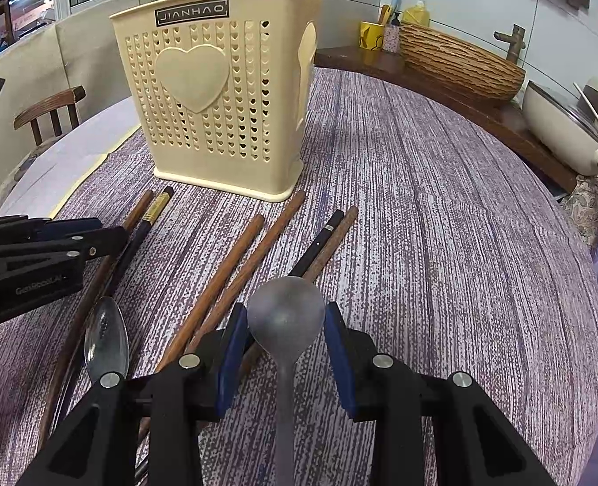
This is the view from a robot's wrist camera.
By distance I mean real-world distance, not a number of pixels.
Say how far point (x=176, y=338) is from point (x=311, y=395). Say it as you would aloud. eight centimetres
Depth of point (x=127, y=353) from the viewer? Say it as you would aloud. eleven centimetres
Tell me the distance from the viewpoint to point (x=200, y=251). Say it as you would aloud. seventeen centimetres
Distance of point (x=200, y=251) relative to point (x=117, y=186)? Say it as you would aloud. twelve centimetres
